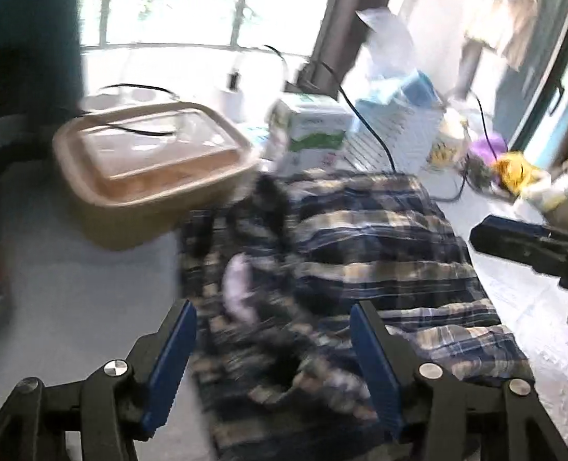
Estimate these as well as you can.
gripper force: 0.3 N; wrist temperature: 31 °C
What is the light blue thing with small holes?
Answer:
A plastic basket
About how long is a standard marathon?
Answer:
About 42 kilometres
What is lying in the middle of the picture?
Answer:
It is a dark plaid cloth or garment.
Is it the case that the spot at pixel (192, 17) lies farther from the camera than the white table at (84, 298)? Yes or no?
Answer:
yes
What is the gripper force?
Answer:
The gripper force is 0.3 N.
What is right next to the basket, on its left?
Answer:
A white and green box
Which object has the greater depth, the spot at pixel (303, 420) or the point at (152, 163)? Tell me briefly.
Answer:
The point at (152, 163) is deeper.
